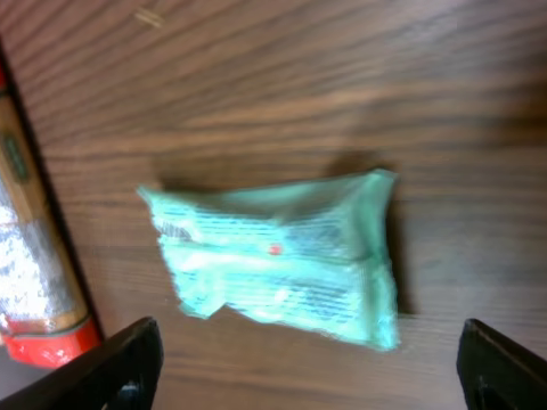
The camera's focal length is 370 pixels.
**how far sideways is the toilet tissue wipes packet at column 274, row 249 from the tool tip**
Left 0.6 in.

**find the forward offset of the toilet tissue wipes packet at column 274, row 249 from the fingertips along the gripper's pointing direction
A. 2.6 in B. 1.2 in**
A.

